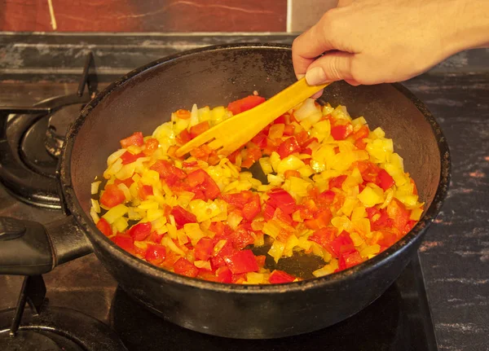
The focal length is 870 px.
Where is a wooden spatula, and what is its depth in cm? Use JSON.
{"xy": [251, 120], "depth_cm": 70.7}
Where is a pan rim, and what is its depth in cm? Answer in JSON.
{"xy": [239, 287], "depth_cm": 55.1}
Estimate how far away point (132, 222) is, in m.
0.70
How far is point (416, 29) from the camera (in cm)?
58.7
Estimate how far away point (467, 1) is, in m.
0.58
